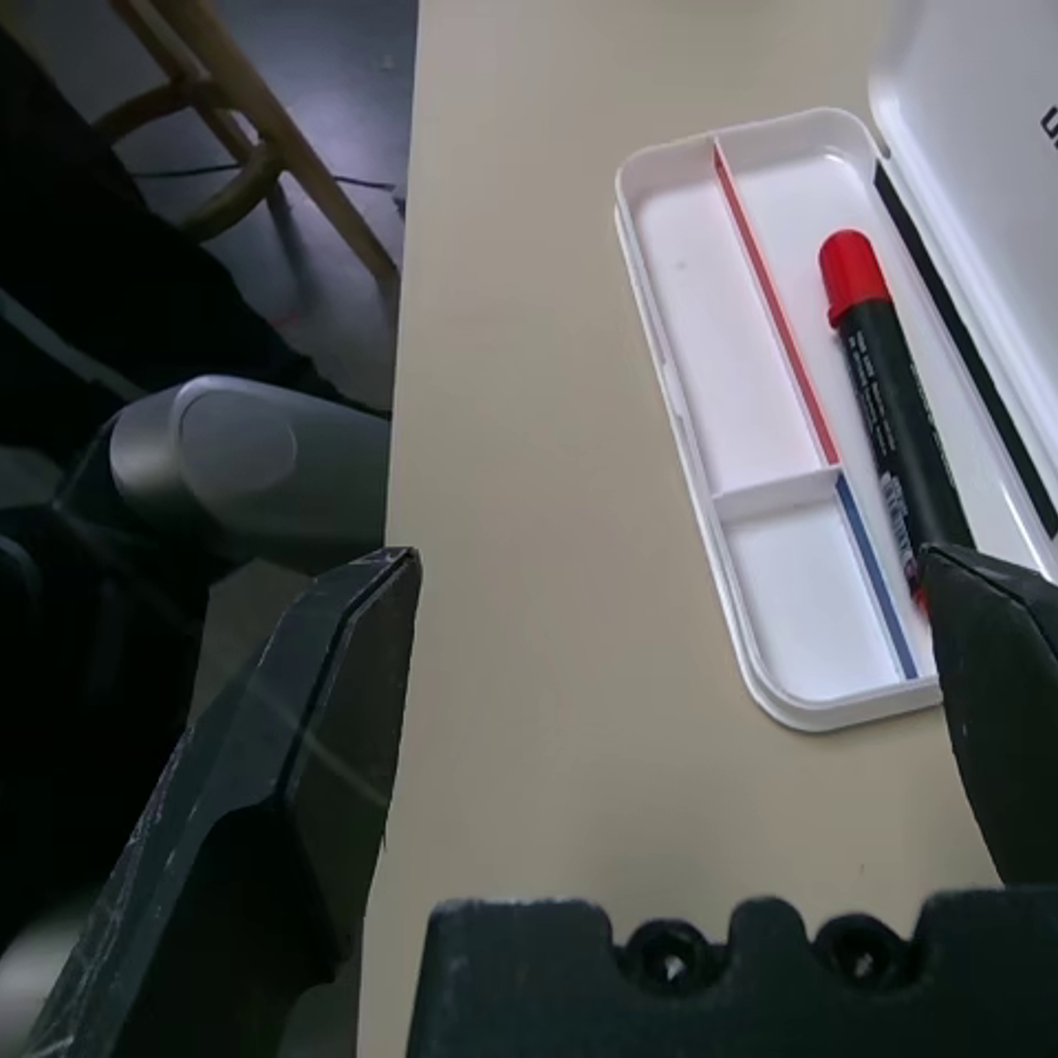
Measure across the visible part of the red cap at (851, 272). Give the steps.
Real size: about 1.6 cm
Opposite edges: (826, 281), (878, 264)
Apparent size = sqrt((878 - 826)^2 + (281 - 264)^2) = 55 px
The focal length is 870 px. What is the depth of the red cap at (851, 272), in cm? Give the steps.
Depth = focal length * real size / apparent size = 870 * 1.6 / 55 = 25.3 cm
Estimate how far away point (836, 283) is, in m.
0.257
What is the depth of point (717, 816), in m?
0.200
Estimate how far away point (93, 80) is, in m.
1.518
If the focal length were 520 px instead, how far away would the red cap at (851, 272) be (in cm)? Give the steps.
Depth = focal length * real size / apparent size = 520 * 1.6 / 55 = 15.1 cm
